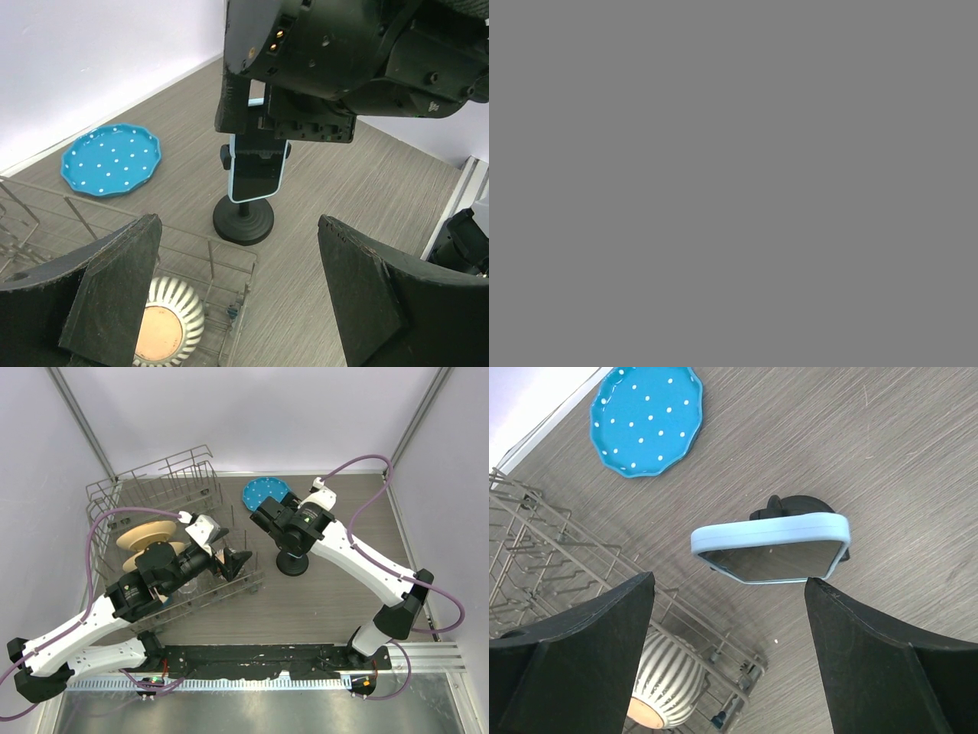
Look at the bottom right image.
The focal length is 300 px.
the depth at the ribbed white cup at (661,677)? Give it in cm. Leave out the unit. 30.0
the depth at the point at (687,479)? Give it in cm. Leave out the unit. 44.8
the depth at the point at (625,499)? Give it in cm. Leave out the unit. 47.8
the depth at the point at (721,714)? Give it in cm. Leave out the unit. 29.9
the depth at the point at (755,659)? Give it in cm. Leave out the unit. 40.3
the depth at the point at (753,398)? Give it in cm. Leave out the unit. 42.4
